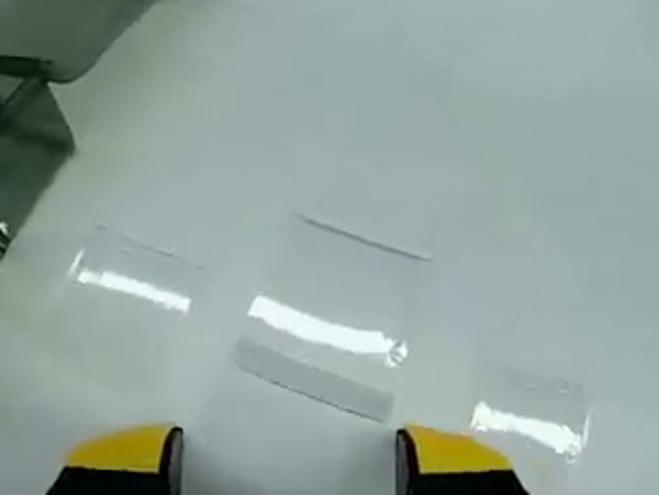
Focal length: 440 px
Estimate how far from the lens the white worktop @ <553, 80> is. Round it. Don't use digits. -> Twenty-one centimetres.
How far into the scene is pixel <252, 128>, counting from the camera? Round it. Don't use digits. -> Eighteen centimetres.
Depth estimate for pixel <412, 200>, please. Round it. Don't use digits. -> Seventeen centimetres.
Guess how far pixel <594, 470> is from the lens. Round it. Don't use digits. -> Twelve centimetres.
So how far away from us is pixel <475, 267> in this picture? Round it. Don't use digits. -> Fifteen centimetres.
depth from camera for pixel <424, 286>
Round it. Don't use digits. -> Fifteen centimetres.
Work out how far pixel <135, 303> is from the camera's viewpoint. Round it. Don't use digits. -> Fourteen centimetres.
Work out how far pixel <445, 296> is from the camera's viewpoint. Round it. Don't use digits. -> Fifteen centimetres.
